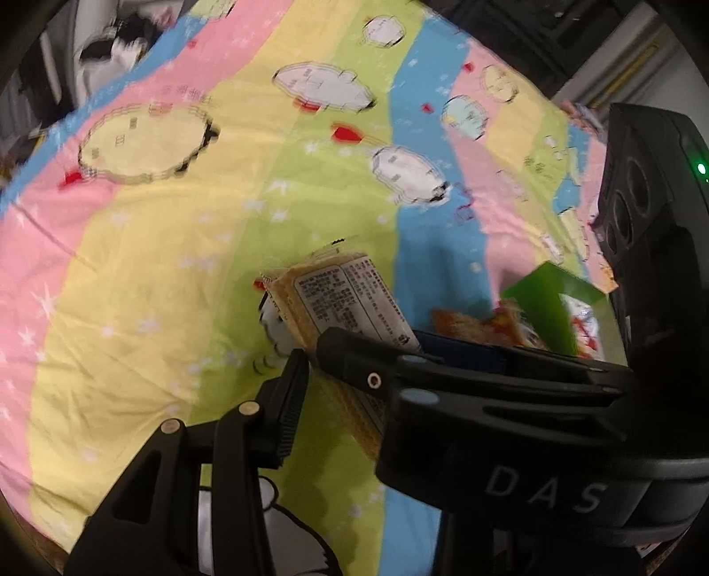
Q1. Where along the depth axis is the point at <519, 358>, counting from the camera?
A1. 10.8 centimeters.

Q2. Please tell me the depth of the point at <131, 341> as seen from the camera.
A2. 11.7 centimeters.

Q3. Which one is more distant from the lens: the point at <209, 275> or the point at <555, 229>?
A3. The point at <555, 229>.

